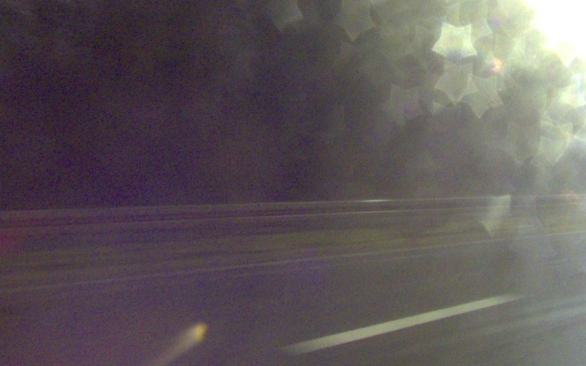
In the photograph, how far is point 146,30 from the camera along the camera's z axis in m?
15.6

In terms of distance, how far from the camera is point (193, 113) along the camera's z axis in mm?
17756

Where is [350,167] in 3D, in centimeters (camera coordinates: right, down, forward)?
(215, -54, 2157)

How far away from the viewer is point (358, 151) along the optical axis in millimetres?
20013

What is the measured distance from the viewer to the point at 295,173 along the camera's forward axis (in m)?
20.5

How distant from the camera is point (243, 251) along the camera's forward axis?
9166mm

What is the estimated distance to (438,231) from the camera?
38.1 ft

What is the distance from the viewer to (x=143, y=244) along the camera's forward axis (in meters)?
9.62

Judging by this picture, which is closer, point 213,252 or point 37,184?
point 213,252

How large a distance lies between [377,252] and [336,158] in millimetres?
12232

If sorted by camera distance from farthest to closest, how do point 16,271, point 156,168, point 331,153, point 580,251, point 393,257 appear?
point 331,153 > point 156,168 > point 580,251 > point 393,257 > point 16,271

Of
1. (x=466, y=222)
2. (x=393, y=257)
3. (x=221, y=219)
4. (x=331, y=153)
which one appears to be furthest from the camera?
(x=331, y=153)

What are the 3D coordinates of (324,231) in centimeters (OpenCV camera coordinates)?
(64, 93, 1171)

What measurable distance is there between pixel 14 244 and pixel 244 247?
3493 mm

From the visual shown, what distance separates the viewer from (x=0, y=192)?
46.9 feet

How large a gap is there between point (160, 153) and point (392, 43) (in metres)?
6.75

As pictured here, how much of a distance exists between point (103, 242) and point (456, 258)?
19.3 ft

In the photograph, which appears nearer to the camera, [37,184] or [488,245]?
[488,245]

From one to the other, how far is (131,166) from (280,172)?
421cm

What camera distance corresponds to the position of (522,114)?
3173cm

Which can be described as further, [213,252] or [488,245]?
[488,245]

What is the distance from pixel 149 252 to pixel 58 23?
35.2 ft

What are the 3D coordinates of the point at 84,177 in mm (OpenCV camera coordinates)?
(-4790, -147, 13969)
